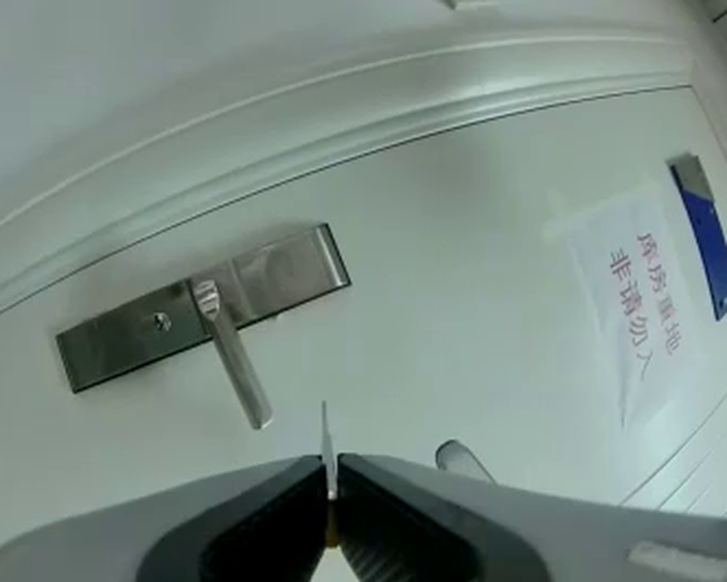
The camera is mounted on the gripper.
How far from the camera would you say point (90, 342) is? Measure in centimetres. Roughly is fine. 27 cm
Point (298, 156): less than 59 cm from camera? yes
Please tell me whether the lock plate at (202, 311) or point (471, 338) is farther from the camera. point (471, 338)
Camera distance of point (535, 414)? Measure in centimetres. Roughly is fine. 35 cm
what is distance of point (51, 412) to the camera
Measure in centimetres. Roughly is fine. 25 cm
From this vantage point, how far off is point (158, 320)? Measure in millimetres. 283 mm
